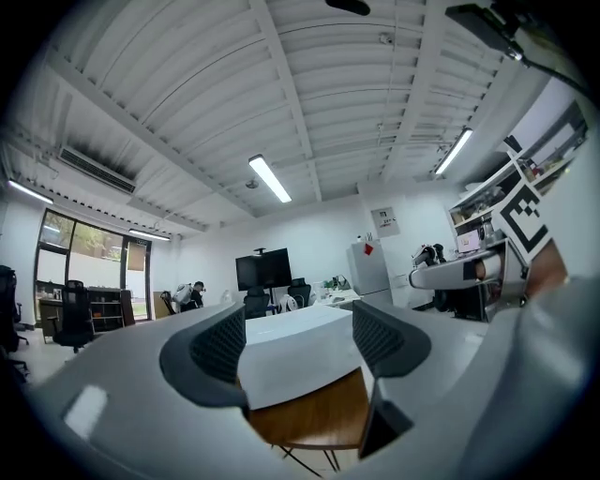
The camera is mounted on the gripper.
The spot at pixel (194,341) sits 39 millimeters from the camera.
